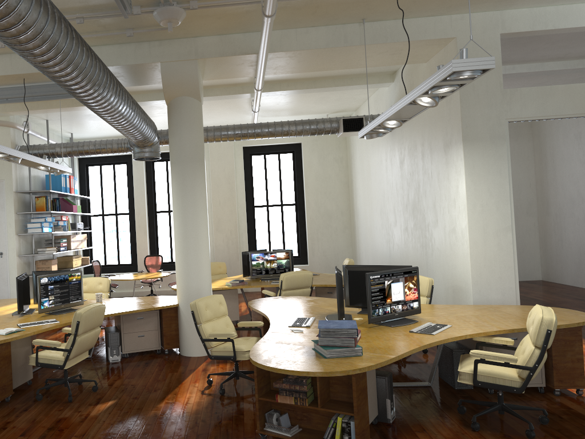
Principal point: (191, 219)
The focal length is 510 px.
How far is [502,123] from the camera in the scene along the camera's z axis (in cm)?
656

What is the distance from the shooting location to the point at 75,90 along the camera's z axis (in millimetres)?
5263

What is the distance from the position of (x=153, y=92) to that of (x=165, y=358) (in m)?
5.06

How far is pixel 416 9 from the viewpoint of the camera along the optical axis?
6.40 m

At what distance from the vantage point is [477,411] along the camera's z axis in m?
4.69

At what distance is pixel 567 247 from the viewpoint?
11.9m

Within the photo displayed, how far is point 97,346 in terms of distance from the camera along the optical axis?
26.8 ft

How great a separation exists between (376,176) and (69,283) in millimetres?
6917

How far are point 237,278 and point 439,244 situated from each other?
4.05m

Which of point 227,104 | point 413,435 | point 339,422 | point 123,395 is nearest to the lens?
point 339,422

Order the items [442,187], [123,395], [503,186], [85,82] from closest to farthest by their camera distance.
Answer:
[85,82] < [123,395] < [503,186] < [442,187]

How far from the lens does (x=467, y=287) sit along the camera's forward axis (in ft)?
22.0

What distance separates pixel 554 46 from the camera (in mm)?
8142

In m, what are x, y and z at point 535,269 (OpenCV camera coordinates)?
(8.84, 1.29, 13.03)

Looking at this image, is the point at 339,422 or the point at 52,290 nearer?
the point at 339,422

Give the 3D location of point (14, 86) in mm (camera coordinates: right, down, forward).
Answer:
(-2715, -2041, 7783)

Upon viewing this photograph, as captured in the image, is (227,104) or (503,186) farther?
(227,104)

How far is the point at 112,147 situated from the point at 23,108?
1.89 m

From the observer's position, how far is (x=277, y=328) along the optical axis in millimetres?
5296

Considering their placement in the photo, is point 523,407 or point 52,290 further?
point 52,290

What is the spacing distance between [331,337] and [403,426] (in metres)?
1.16

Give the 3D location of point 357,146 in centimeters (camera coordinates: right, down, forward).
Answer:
(404, -178, 1227)

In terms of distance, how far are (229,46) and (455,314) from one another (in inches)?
171
